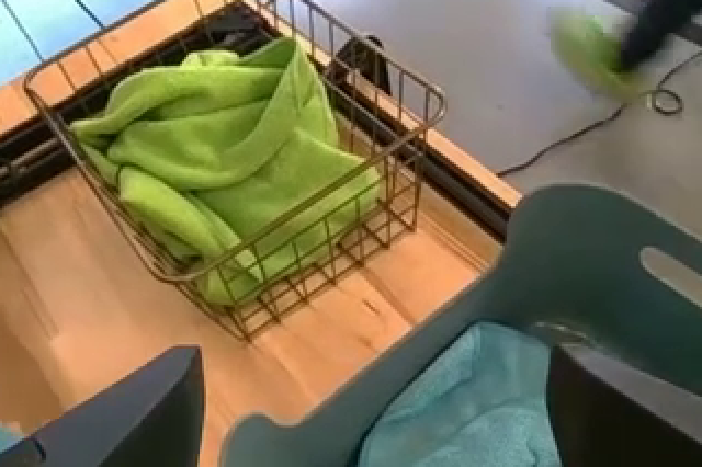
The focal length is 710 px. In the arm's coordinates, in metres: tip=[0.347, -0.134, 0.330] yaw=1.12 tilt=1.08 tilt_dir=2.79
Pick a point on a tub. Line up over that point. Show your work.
Tub: pixel (635, 316)
Where the gripper would land: below the image
Gap right in the image ~ 0.129 m
Gap up in the image ~ 0.196 m
Image right, in the arm's axes = (cos(yaw), sin(yaw)) = (cos(1.12), sin(1.12)) = (0.436, 0.900)
Image up, in the arm's axes = (-sin(yaw), cos(yaw)) = (-0.900, 0.436)
Move = gap right * image right + gap up * image up = 0.129 * (0.436, 0.900) + 0.196 * (-0.900, 0.436) = (-0.120, 0.202) m
Goal = tip + move = (0.347, -0.134) + (-0.120, 0.202) = (0.227, 0.068) m
Distance to move = sqrt((-0.120)**2 + 0.202**2) = 0.235 m
Lined up to begin with (within 0.02 m)? 0.235 >= 0.02, so no
